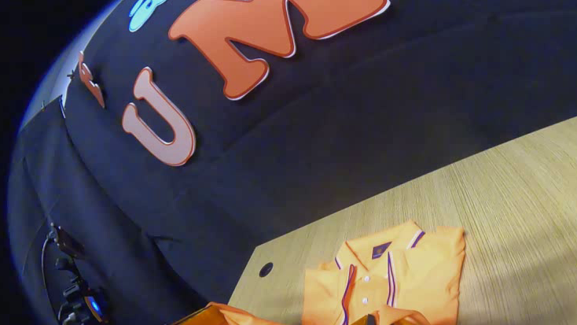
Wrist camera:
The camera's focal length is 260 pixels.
Need depth of the surface at (388, 259) from the camera.
Answer: 31.6 cm from the camera.
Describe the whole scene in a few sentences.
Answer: A folded orange polo shirt with dark and white trim lies on a light wood-grain table, with more orange material at the bottom edge of the view. Behind the table hangs a dark cloth backdrop with large cut-out letters on it. Some dark equipment with a small blue part is visible at the lower left.
the surface at (436, 266) or the point at (391, 273) nearer to camera
Answer: Going with the surface at (436, 266).
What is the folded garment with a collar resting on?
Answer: It is resting on a light wooden table.
The surface at (376, 83) is how far from the camera?
Answer: Roughly 40.7 cm.
Which one is farther, camera-wise: the surface at (295, 111) or the surface at (348, 263)?
Answer: That's the surface at (295, 111).
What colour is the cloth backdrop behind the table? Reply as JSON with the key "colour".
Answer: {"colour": "black"}
